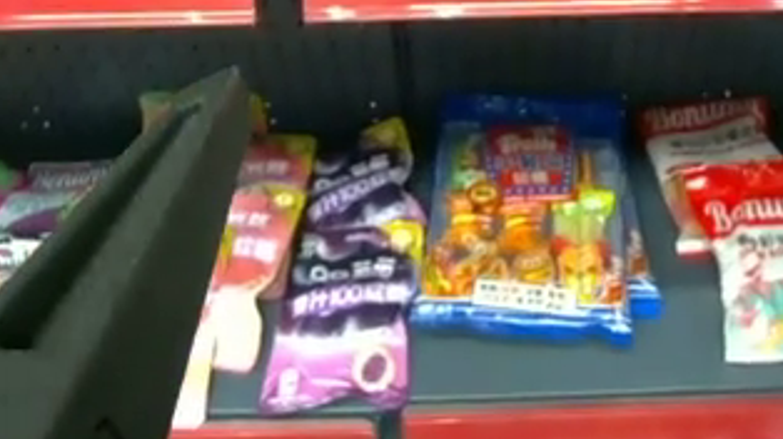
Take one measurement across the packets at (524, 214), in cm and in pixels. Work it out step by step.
Real size ≈ 15.2 cm
Endpoints: (431, 209), (628, 221)
Size in the image = √((628 - 431)² + (221 - 209)²) = 197 px
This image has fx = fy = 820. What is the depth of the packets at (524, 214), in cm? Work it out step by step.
Depth = focal length × real size / size in the image = 820 × 15.2 / 197 = 63.3 cm
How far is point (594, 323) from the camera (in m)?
0.569
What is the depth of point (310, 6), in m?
0.290
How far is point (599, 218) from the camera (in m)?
0.629
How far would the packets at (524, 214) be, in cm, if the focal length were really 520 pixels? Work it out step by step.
Depth = focal length × real size / size in the image = 520 × 15.2 / 197 = 40.1 cm
